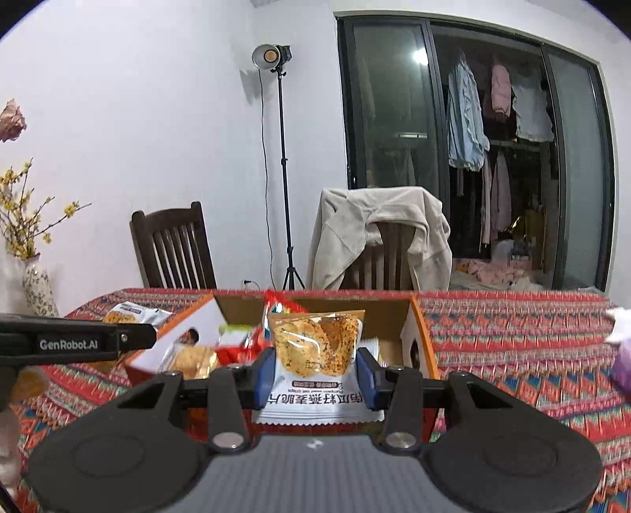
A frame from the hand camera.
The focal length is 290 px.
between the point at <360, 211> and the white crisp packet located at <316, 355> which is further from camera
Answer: point at <360, 211>
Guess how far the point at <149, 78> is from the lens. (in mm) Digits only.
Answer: 762
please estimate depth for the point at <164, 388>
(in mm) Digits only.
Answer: 74
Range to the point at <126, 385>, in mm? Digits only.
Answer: 335
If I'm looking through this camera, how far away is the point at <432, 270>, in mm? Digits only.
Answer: 1103
